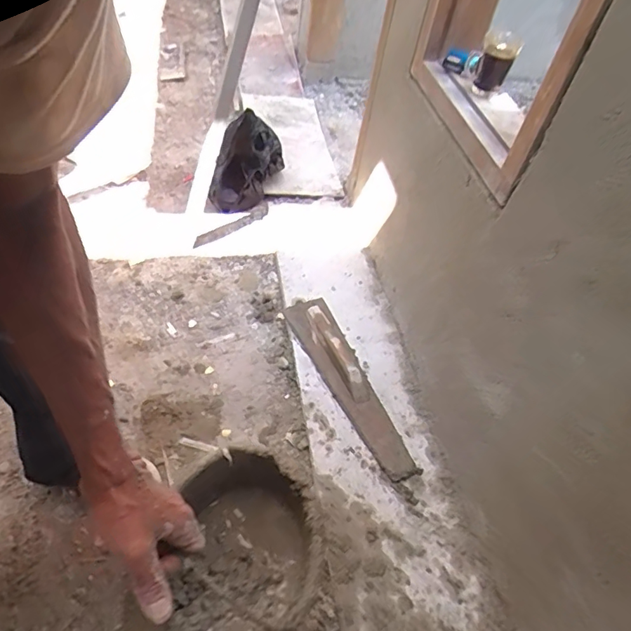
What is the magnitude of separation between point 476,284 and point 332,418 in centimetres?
45.0

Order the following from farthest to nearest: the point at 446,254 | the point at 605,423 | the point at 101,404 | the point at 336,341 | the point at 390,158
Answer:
the point at 390,158
the point at 336,341
the point at 446,254
the point at 605,423
the point at 101,404

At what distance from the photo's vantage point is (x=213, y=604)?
731 mm

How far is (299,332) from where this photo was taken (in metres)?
1.30

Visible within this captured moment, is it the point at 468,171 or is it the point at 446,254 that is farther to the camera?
the point at 446,254

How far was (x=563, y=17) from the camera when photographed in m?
1.94

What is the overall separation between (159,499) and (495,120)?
2.803ft

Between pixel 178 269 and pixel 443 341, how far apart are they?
0.78m

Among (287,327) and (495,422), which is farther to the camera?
(287,327)

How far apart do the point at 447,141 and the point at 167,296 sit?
82.7 cm

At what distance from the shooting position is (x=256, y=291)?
142.1 centimetres

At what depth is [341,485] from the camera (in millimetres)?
1069

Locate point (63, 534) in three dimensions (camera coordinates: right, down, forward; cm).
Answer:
(-49.0, 42.7, 96.1)

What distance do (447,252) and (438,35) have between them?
0.47 metres

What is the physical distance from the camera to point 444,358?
44.35 inches

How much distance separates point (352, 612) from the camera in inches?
36.46

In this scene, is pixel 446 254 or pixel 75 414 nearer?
pixel 75 414

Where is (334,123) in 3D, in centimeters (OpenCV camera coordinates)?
(8.1, -82.7, 212.5)

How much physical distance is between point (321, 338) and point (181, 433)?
0.41 m

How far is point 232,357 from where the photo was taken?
127.3cm

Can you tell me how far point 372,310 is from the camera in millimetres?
1409

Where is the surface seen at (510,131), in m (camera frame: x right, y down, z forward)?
(0.341, -0.322, 0.865)

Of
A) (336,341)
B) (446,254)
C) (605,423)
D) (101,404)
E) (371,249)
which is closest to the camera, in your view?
(101,404)
